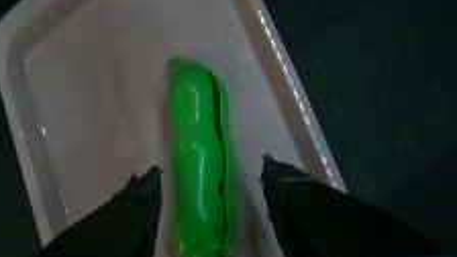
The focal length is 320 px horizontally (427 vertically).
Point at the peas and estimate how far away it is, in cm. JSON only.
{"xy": [200, 168], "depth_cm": 15.9}
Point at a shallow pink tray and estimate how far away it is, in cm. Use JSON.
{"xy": [80, 25], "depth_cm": 21.3}
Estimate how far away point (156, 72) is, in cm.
20.1
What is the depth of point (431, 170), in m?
0.170
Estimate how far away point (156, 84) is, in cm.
19.9
